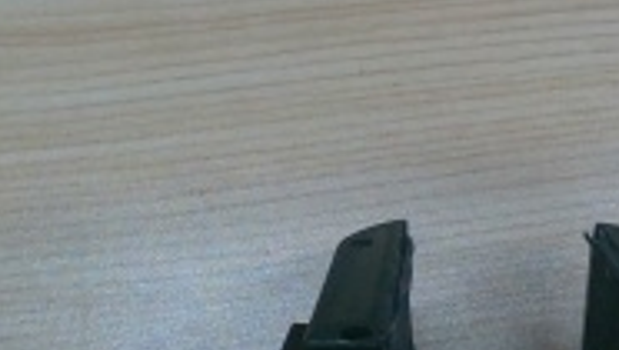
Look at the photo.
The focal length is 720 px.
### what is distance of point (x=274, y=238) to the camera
About 5.1 in

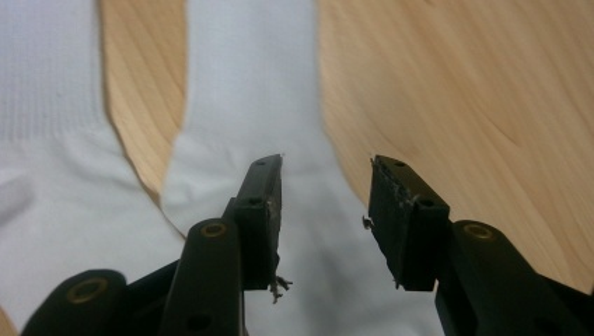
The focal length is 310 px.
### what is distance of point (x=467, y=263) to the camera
About 2.4 in

